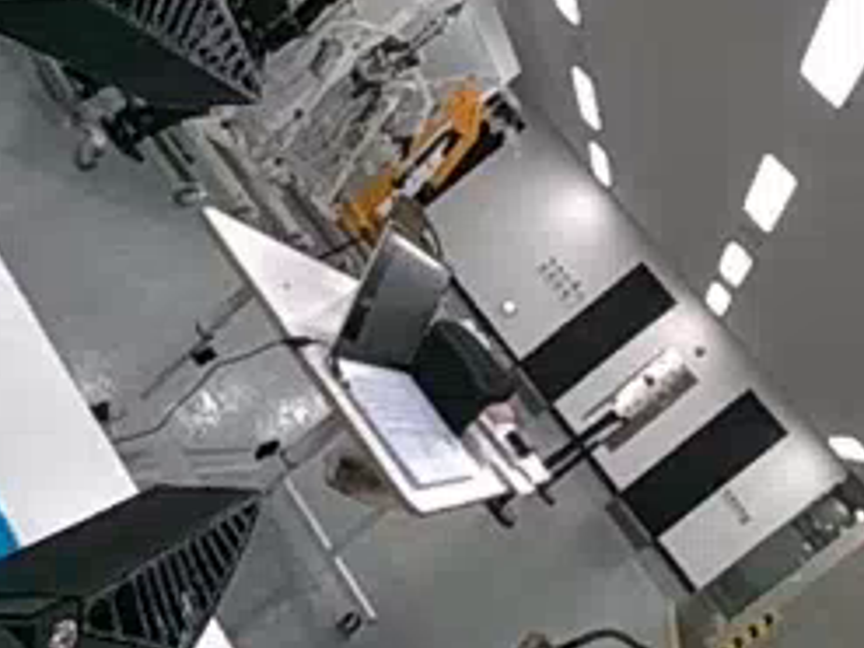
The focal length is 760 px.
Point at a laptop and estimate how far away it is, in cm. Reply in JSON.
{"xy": [407, 278], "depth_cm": 131.2}
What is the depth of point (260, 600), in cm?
189.7
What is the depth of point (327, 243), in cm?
509.0
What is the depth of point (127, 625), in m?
0.129
